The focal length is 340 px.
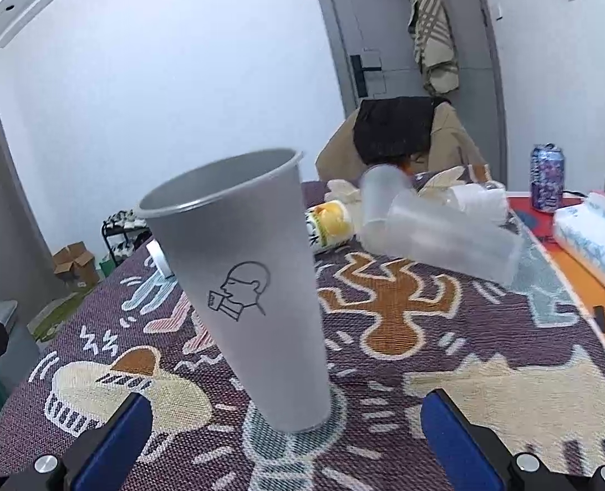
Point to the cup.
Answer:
(252, 292)

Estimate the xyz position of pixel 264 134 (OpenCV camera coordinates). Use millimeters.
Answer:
(-205, -634, 1853)

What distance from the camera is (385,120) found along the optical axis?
1.050 m

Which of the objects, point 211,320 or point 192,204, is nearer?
point 192,204

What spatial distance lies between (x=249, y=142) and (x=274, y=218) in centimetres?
186.0

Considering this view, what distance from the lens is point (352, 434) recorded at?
0.213m

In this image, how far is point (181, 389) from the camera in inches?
10.98

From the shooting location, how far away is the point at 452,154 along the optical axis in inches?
34.24

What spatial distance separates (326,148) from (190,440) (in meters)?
1.123

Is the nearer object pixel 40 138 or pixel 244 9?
pixel 244 9

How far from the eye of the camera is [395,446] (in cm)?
19.5

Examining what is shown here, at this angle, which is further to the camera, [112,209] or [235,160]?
[112,209]

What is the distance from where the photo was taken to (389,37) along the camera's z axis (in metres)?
1.509

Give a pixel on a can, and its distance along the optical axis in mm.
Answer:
(547, 179), 455 mm

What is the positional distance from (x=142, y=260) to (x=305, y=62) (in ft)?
4.959

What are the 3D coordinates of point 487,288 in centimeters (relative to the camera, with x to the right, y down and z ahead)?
(20.4, 4.1, 33.3)

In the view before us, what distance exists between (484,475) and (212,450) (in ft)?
0.711

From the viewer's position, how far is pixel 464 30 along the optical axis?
1.399 meters

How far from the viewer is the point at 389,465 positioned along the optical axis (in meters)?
0.184

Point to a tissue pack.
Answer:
(604, 248)
